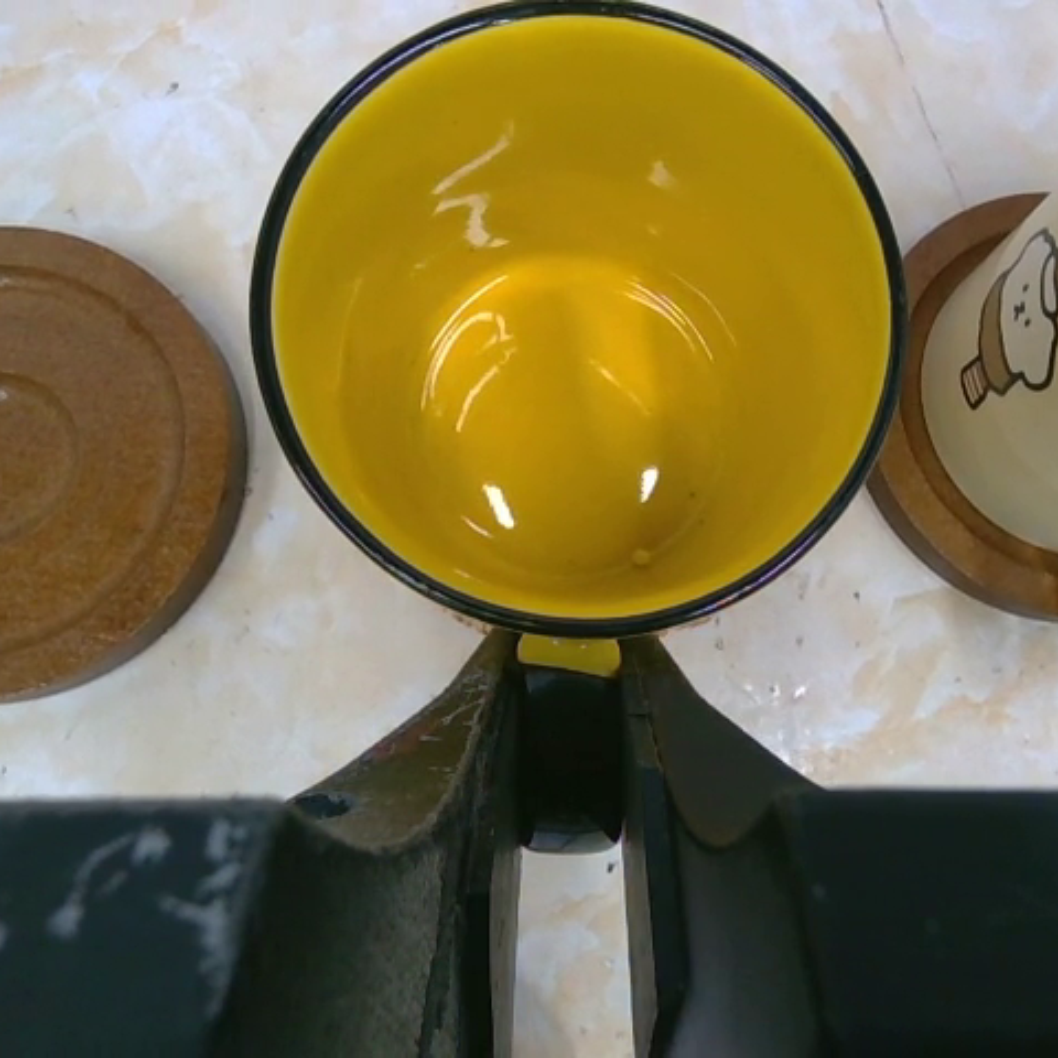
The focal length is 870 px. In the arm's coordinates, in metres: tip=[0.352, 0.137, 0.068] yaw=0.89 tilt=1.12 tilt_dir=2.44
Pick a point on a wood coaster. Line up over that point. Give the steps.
Wood coaster: pixel (69, 417)
Going straight down, the gripper lands at: (580, 653)
Offset right in the image ≈ -0.116 m
Offset up in the image ≈ 0.057 m
Image right, in the arm's axes = (cos(yaw), sin(yaw)) = (cos(0.89), sin(0.89)) = (0.629, 0.777)
Image up, in the arm's axes = (-sin(yaw), cos(yaw)) = (-0.777, 0.629)
Move = offset right × image right + offset up × image up = -0.116 × (0.629, 0.777) + 0.057 × (-0.777, 0.629) = (-0.117, -0.054) m
Target = tip + move = (0.352, 0.137) + (-0.117, -0.054) = (0.235, 0.083) m
Distance to move = √((-0.117)² + (-0.054)²) = 0.129 m
Lined up before moving (within 0.02 m)? 0.129 ≥ 0.02, so no
